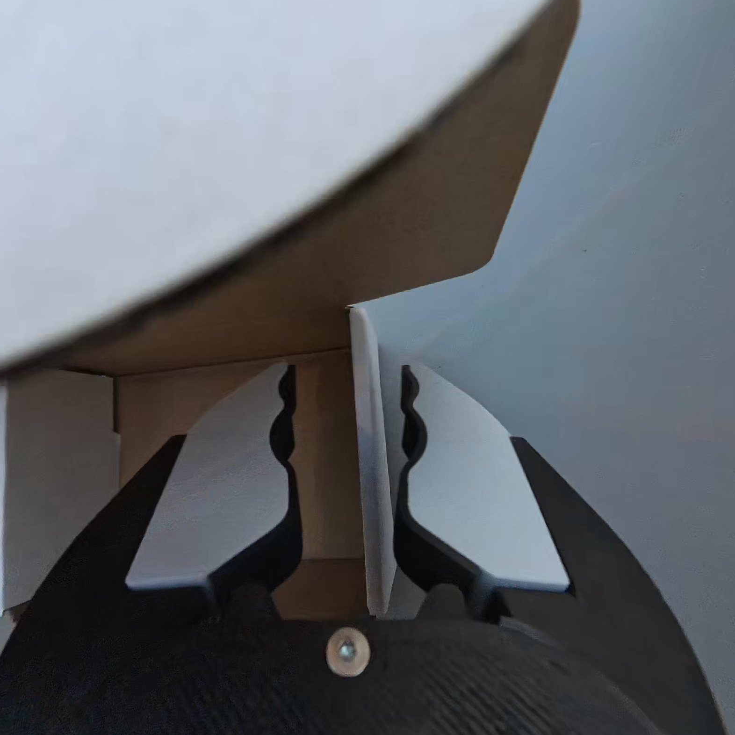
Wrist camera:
Input: Where along the depth axis is the white lid at (142,135), counting from the camera?
[a] 0.9 inches
[b] 2.4 inches
[c] 1.4 inches
Output: c
Input: Of the point at (100,457) and the white side wall at (370,465), which lies nearer to the camera?
[a] the white side wall at (370,465)
[b] the point at (100,457)
Output: a
Input: Figure out whether the point at (112,298) or the point at (387,615) is nearer the camera.
[a] the point at (112,298)
[b] the point at (387,615)
Output: a
Input: The point at (614,371) — depth?
[a] 6.7 inches
[b] 11.6 inches
Output: a
Input: Work out how far the point at (411,256) is from the camera's viewpoint.
[a] 17.4 inches
[b] 36.9 inches
[c] 8.2 inches
[d] 3.9 inches
Output: d
Input: What's the range from the camera to the point at (338,486)?
[a] 7.0 inches
[b] 3.3 inches
[c] 0.7 inches
[d] 1.6 inches
Output: a
Input: In this picture, how far from the camera is the point at (584,366)?
[a] 13.8 inches
[b] 6.8 inches
[c] 3.3 inches
[d] 28.0 inches
Output: b
Input: Now find how far the point at (100,457) is from the white side wall at (370,465).
[a] 6.0 inches
[b] 12.3 inches
[c] 25.3 inches
Output: a
